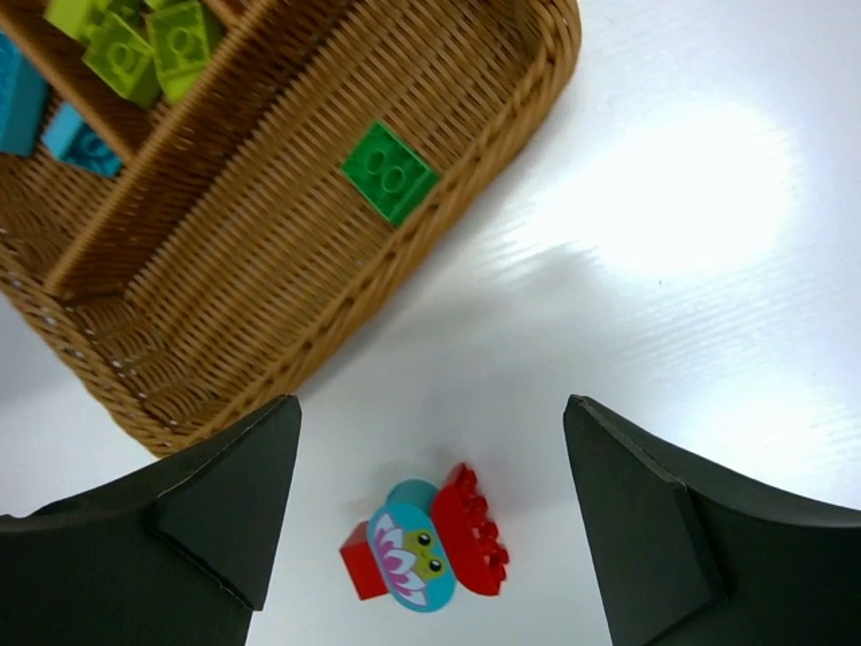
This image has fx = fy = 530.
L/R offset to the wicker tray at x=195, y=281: 5.6 inches to the left
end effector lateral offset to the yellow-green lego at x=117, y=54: 6.6 inches to the left
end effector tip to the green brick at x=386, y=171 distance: 5.8 inches
